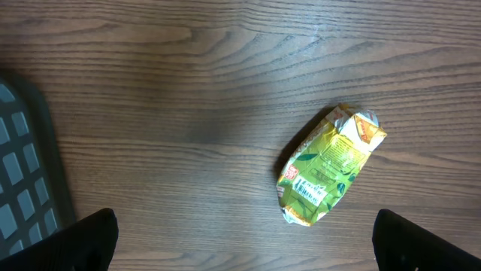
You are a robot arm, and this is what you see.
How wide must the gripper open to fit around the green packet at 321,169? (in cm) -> About 6.4 cm
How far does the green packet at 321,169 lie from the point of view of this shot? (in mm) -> About 248 mm
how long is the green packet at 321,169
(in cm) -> About 14.1 cm
